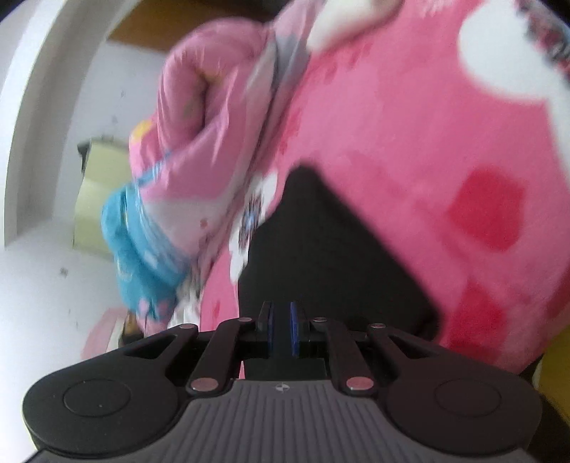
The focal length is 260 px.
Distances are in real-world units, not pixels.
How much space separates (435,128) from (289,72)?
48.8cm

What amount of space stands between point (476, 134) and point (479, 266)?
8.1 centimetres

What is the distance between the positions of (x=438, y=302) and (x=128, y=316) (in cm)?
144.8

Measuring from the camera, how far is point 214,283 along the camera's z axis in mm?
690

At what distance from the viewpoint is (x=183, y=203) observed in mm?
556

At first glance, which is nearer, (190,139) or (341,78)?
(341,78)

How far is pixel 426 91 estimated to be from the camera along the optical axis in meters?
0.165

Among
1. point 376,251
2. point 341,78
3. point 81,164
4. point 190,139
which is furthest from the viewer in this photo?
point 81,164

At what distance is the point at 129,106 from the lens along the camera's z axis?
2012 millimetres

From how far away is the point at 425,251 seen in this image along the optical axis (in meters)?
0.144

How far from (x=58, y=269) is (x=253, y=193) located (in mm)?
2201

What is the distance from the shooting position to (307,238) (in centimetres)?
25.3

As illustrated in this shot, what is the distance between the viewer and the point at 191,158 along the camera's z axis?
49.8cm

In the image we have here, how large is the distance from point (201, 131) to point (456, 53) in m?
0.628

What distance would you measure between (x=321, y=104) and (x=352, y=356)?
0.402m

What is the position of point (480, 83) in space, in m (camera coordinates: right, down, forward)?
(0.131, -0.108, 0.116)

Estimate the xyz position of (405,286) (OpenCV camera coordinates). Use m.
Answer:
(0.070, 0.023, 0.141)

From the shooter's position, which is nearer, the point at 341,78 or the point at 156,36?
the point at 341,78

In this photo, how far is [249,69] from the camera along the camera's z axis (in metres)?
0.492

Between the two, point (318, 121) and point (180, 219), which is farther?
point (180, 219)

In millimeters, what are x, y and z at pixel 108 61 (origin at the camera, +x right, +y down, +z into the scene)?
(-1705, -1794, 1700)

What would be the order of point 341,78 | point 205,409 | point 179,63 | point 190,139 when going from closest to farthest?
1. point 205,409
2. point 341,78
3. point 179,63
4. point 190,139

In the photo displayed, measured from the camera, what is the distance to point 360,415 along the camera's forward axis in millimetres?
46
